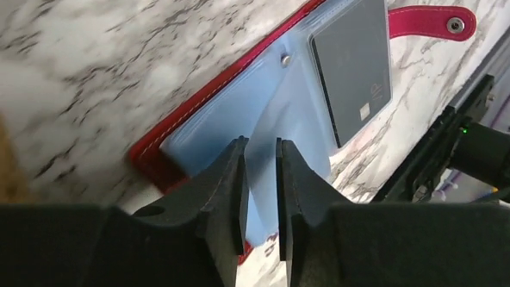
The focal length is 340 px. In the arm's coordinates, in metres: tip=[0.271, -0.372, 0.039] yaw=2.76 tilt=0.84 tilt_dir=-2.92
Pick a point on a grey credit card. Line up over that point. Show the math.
Grey credit card: at (351, 47)
Where the gripper would land: (257, 143)
Gap right in the picture ≈ 0.065 m
Gap up in the picture ≈ 0.031 m
Picture right, in the arm's axes = (cos(yaw), sin(yaw)) = (cos(2.76), sin(2.76)) = (-0.928, 0.372)
Picture up, in the arm's axes = (-sin(yaw), cos(yaw)) = (-0.372, -0.928)
Move = gap right × picture right + gap up × picture up = 0.065 × (-0.928, 0.372) + 0.031 × (-0.372, -0.928) = (-0.072, -0.005) m
Goal = tip + move = (0.271, -0.372) + (-0.072, -0.005) = (0.199, -0.377) m
Distance to move = √((-0.072)² + (-0.005)²) = 0.072 m
Lined up before moving (within 0.02 m)? 0.072 ≥ 0.02, so no
